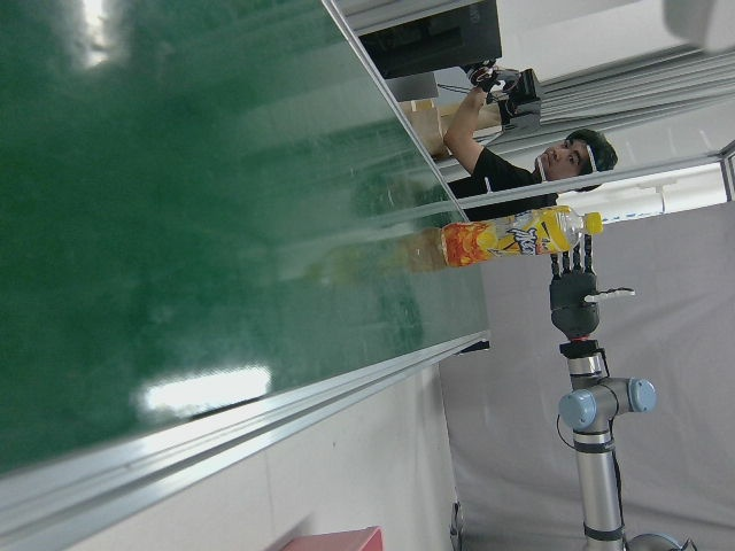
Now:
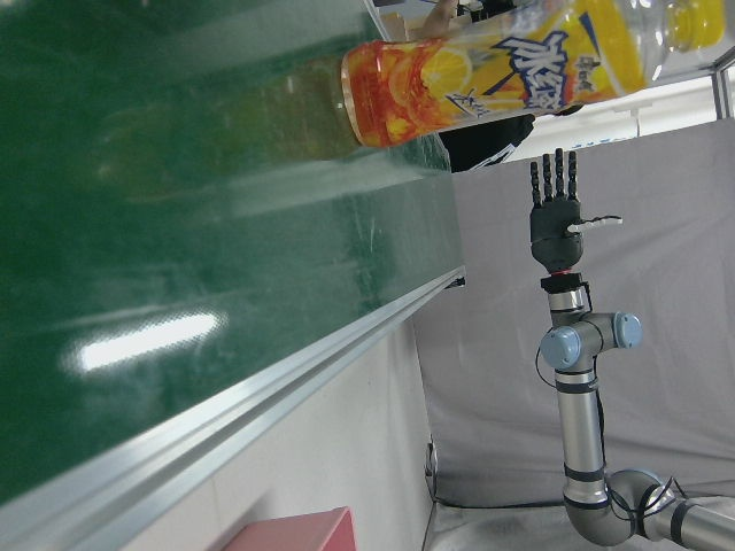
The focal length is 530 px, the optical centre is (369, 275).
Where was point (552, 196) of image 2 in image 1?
[570, 269]
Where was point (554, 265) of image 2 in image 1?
[572, 332]
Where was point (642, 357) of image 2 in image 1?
[663, 425]
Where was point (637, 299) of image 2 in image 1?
[657, 367]
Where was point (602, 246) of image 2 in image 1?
[620, 315]
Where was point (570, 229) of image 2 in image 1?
[586, 299]
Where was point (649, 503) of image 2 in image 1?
out of view
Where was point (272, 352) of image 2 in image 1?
[349, 364]
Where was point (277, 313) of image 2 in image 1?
[351, 341]
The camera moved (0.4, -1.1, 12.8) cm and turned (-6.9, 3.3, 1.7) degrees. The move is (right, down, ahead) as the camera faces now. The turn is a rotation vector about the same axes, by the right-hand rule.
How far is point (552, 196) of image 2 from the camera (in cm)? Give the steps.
Match in image 1: (570, 269)
Lens distortion: small
With the camera's turn undone = (570, 269) rotated by (6.9, -3.3, -1.7) degrees = (536, 200)
Shift in x = 536 - 552 = -16 px
Pixels from centre = 536 - 369 = 167 px
Depth = (focal length * move right - pixels from centre * move ahead) / shift = (530 * 0.4 - 167 * 12.8) / (-16) = (212 - 2137.6) / (-16) = -1925.6 / (-16) = 120.3 cm
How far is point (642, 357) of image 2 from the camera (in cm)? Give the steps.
Match in image 1: (663, 425)
Lens distortion: small
With the camera's turn undone = (663, 425) rotated by (6.9, -3.3, -1.7) degrees = (621, 347)
Shift in x = 621 - 642 = -21 px
Pixels from centre = 621 - 369 = 252 px
Depth = (focal length * move right - pixels from centre * move ahead) / shift = (530 * 0.4 - 252 * 12.8) / (-21) = (212 - 3225.6) / (-21) = -3013.6 / (-21) = 143.5 cm
